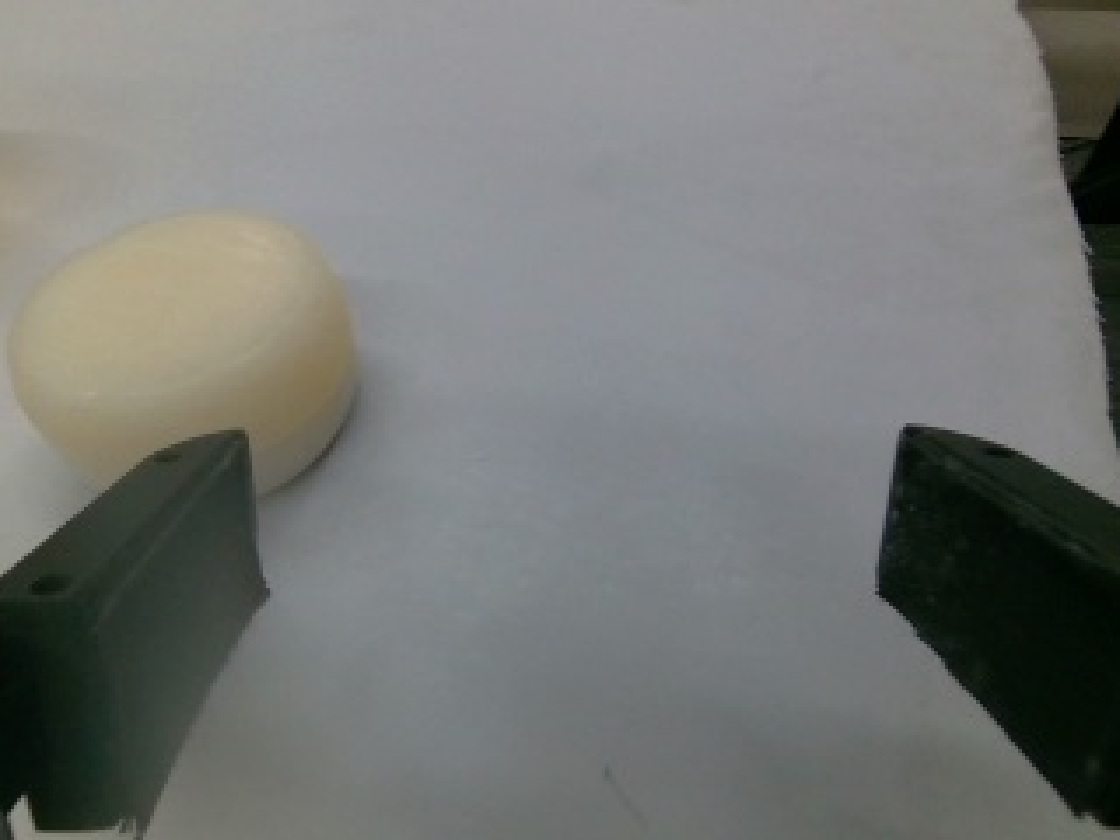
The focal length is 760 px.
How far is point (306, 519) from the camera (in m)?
0.158
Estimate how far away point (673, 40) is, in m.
0.294
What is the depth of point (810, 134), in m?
0.244
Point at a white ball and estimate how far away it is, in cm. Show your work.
Location: (180, 341)
Opposite edges: (12, 353), (351, 353)
Size in pixels = 351 - 12 = 339 px
Real size ≈ 6.3 cm
Depth = focal length · real size / size in pixels = 760 · 6.3 / 339 = 14.1 cm
